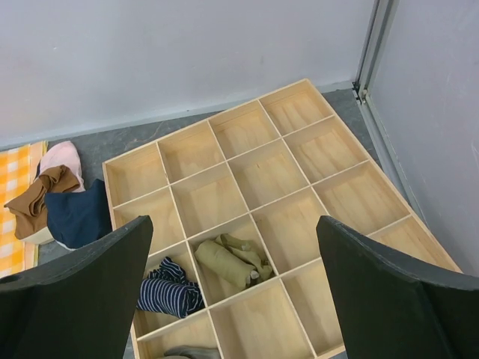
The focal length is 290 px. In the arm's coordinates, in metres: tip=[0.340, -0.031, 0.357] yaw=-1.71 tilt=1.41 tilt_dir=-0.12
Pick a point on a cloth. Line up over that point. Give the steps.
Cloth: at (78, 221)
Where the gripper would land: (273, 309)
Offset right in the image ≈ -0.319 m
Offset up in the image ≈ 0.143 m
Image right, in the arm's axes = (cos(yaw), sin(yaw)) = (cos(-1.71), sin(-1.71)) = (-0.139, -0.990)
Image up, in the arm's axes = (-sin(yaw), cos(yaw)) = (0.990, -0.139)
Move = offset right × image right + offset up × image up = -0.319 × (-0.139, -0.990) + 0.143 × (0.990, -0.139) = (0.186, 0.296) m
Goal = tip + move = (0.340, -0.031) + (0.186, 0.296) = (0.526, 0.265) m
Distance to move = √(0.186² + 0.296²) = 0.350 m
Lined up before moving (within 0.02 m)? 0.350 ≥ 0.02, so no
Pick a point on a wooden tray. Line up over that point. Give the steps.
Wooden tray: at (253, 172)
Where the gripper would land: (273, 309)
Offset right in the image ≈ -0.020 m
Offset up in the image ≈ 0.239 m
Image right, in the arm's axes = (cos(yaw), sin(yaw)) = (cos(-1.71), sin(-1.71)) = (-0.139, -0.990)
Image up, in the arm's axes = (-sin(yaw), cos(yaw)) = (0.990, -0.139)
Move = offset right × image right + offset up × image up = -0.020 × (-0.139, -0.990) + 0.239 × (0.990, -0.139) = (0.239, -0.013) m
Goal = tip + move = (0.340, -0.031) + (0.239, -0.013) = (0.579, -0.044) m
Distance to move = √(0.239² + (-0.013)²) = 0.239 m
Lined up before moving (within 0.02 m)? 0.239 ≥ 0.02, so no
